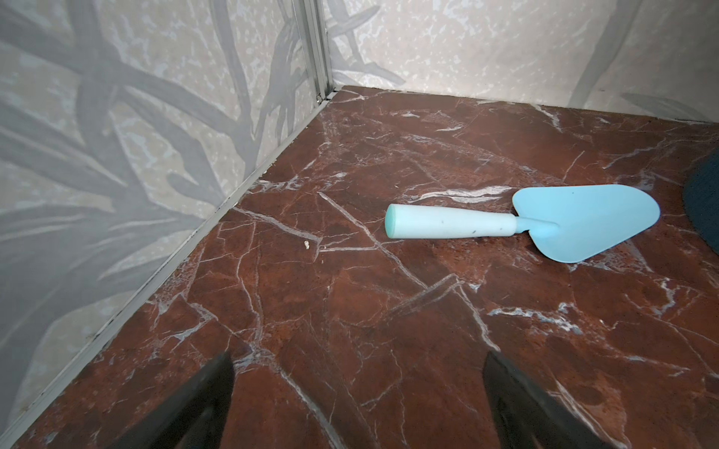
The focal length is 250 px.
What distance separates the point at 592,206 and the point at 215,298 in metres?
0.305

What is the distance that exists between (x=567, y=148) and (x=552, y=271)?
161 mm

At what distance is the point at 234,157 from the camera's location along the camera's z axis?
33.8 cm

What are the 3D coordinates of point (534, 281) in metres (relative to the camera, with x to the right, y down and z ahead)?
(0.129, 0.040, 0.184)

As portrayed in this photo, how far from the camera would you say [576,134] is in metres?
0.287

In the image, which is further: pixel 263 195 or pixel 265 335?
pixel 263 195

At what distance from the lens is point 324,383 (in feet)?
0.511

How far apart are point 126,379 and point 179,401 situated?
15.2cm

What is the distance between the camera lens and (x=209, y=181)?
313 millimetres

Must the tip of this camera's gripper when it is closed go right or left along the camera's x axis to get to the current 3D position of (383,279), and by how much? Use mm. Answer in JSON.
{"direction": "right", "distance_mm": 21}

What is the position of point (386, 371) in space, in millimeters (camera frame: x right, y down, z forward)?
(18, 86, 157)

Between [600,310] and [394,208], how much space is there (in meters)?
0.152

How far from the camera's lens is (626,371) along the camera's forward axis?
146 mm

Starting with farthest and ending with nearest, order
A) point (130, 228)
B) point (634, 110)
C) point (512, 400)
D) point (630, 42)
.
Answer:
1. point (634, 110)
2. point (630, 42)
3. point (130, 228)
4. point (512, 400)

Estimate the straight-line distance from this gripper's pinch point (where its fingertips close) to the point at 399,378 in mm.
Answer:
75

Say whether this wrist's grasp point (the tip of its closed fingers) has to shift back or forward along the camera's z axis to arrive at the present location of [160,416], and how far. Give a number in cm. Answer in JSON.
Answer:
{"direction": "back", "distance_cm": 2.9}

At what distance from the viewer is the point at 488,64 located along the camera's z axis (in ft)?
1.179

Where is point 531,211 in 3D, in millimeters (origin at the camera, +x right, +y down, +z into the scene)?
(146, -9, 212)

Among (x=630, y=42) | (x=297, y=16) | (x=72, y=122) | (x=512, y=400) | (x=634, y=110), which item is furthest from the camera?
(x=297, y=16)

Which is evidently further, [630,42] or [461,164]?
[630,42]

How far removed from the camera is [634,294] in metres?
0.172

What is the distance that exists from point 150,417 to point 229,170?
1.040ft

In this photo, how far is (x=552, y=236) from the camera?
0.642ft

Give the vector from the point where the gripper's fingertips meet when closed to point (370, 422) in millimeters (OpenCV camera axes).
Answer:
(8, 54, 48)

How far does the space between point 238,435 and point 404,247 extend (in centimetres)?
15.8

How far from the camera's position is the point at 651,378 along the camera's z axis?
14.3 centimetres

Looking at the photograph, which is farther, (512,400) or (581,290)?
(581,290)
